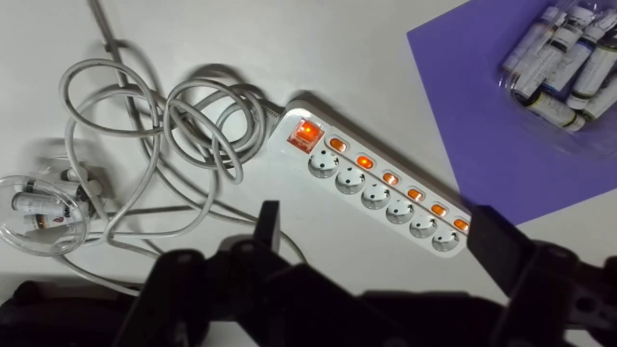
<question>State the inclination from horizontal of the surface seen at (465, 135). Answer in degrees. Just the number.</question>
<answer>1</answer>
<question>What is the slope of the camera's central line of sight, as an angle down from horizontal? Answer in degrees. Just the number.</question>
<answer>63</answer>
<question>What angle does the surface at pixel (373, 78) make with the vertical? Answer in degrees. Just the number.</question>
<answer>90</answer>
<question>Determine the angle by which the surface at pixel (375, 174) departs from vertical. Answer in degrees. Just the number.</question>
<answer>87</answer>
